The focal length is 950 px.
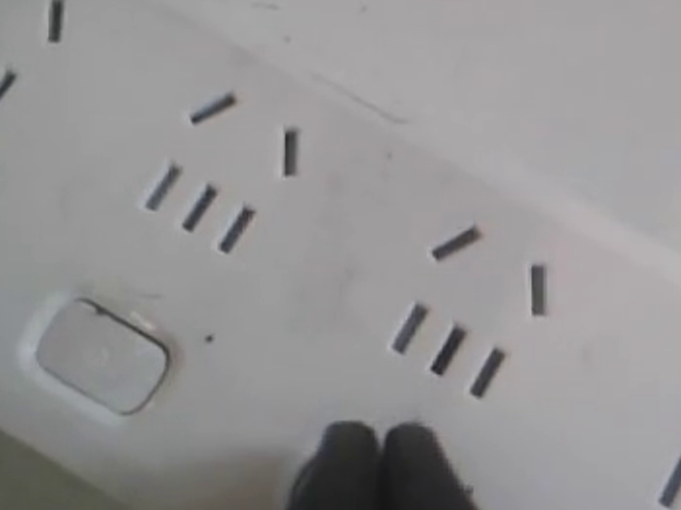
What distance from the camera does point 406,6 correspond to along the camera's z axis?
177 mm

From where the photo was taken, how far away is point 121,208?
0.432 feet

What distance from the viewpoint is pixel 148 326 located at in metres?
0.127

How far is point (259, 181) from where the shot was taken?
133 mm

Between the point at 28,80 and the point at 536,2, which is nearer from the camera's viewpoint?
the point at 28,80

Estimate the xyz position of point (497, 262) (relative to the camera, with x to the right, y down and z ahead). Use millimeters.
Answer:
(21, 1, 130)

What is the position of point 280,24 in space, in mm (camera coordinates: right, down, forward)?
(-11, -42, 175)

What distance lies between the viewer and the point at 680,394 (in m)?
0.124

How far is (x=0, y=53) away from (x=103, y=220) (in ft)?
0.096

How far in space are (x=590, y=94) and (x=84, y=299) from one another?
0.095 meters

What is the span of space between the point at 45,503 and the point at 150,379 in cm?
4.1

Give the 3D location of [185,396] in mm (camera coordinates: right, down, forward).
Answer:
(-20, 18, 124)

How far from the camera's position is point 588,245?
13.1cm

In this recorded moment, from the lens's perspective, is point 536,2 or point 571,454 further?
point 536,2

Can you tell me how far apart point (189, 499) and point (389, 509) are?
28mm

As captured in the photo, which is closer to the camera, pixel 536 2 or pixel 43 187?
pixel 43 187

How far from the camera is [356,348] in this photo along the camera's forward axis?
12.6 centimetres

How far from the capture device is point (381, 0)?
178mm

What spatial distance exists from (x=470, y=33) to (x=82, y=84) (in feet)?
0.237

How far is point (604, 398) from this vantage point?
0.407 feet
